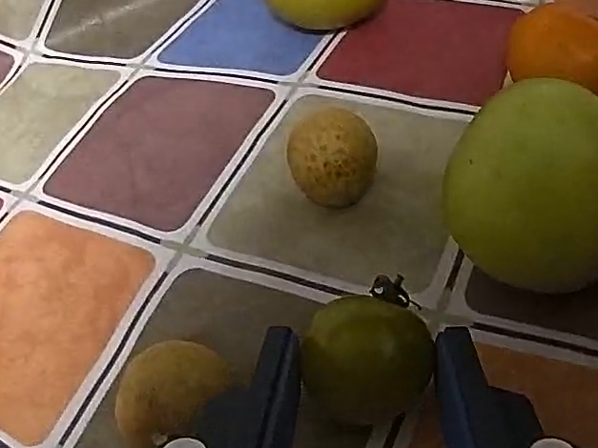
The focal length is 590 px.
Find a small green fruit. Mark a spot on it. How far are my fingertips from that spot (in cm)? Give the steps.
Where the fingertips would meet: at (365, 348), depth ≈ 13.1 cm
Small green fruit: at (367, 369), depth ≈ 11.2 cm
Ahead = object depth - fingertip depth = 11.2 - 13.1 = -1.9 cm
Right of the fingertips ≈ 0.0 cm
Down from the fingertips ≈ -0.1 cm
Distance = √(ahead² + right² + down²) = √((-1.9)² + 0.0² + (-0.1)²) = 1.9 cm
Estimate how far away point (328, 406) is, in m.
0.12
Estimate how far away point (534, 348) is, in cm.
13.2
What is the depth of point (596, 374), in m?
0.13
